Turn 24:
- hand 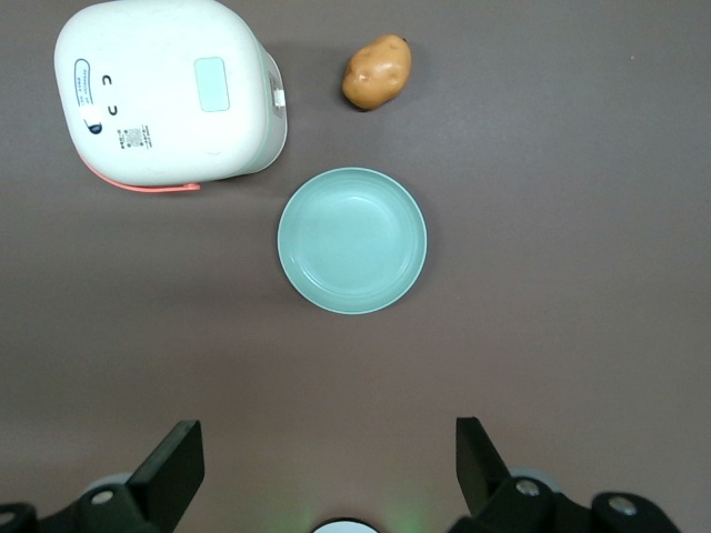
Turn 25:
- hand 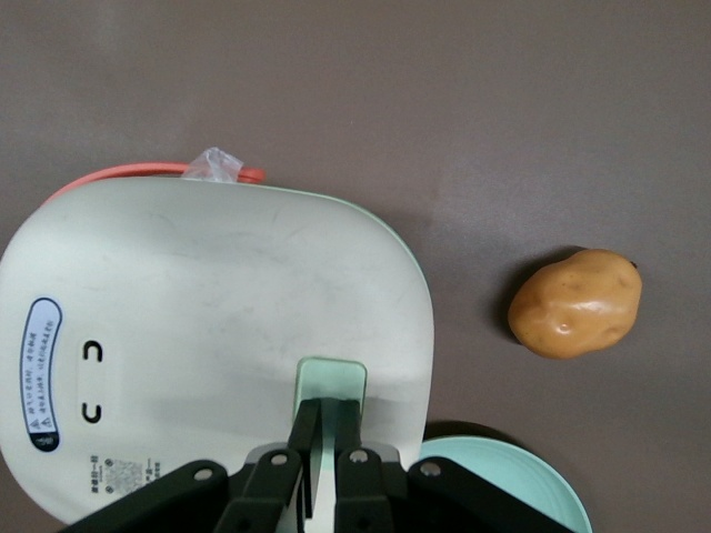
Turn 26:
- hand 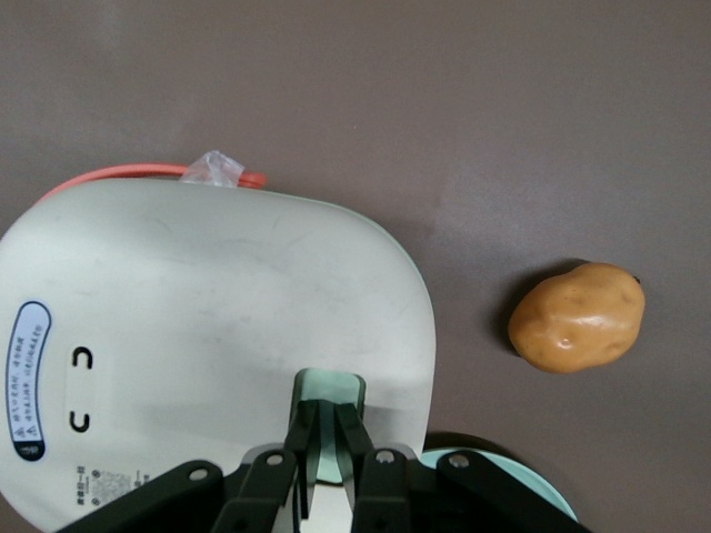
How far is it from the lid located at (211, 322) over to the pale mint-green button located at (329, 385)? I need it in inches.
Just about 1.9 inches.

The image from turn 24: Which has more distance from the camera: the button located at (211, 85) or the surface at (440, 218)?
It's the surface at (440, 218).

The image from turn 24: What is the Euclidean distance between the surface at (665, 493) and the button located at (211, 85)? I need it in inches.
I'd say 33.4 inches.

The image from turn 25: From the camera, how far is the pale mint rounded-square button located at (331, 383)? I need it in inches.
6.2 inches, roughly.

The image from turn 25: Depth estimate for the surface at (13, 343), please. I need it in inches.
6.6 inches, roughly.

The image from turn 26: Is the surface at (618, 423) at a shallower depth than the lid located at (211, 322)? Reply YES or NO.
NO

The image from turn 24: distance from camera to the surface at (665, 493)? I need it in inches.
The depth is 26.1 inches.

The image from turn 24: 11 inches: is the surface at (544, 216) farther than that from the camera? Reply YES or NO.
YES

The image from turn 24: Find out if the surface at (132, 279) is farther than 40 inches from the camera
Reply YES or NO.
NO

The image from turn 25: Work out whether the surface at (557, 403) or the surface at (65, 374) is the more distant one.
The surface at (557, 403) is farther.

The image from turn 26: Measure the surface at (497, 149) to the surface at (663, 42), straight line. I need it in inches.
Approximately 5.4 inches.

